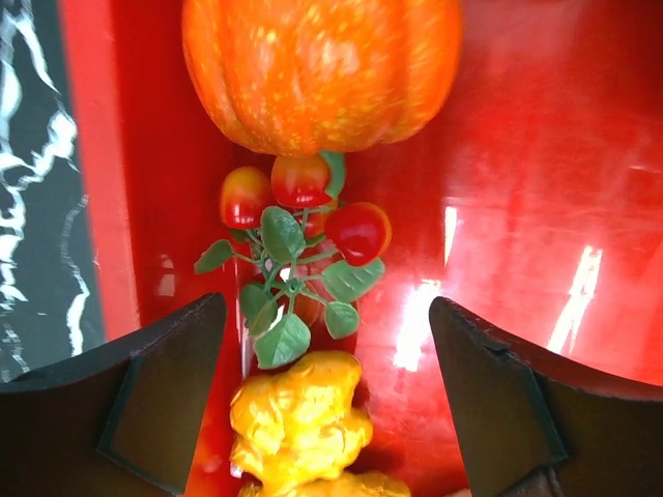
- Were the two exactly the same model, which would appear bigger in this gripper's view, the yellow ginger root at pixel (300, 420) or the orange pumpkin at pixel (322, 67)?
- The orange pumpkin.
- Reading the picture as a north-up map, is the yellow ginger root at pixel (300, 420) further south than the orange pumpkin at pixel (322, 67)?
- Yes.
